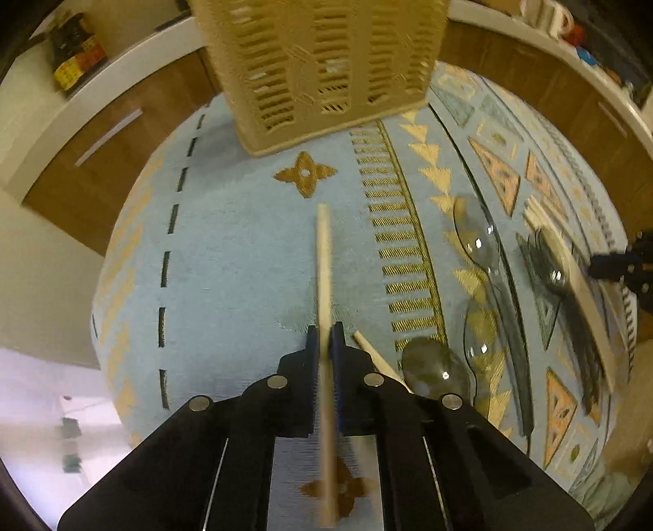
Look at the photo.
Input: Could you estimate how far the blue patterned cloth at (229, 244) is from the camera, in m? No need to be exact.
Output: Approx. 0.15 m.
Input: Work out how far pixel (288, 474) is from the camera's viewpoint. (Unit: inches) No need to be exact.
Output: Approx. 4 in.
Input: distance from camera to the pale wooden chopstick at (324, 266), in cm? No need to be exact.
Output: Approx. 14 cm.
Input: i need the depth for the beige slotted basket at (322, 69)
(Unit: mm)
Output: Approx. 120 mm.
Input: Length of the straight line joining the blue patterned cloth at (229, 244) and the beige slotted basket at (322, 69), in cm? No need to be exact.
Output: Approx. 13 cm.
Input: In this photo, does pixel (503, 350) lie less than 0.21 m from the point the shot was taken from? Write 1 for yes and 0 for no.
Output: 1
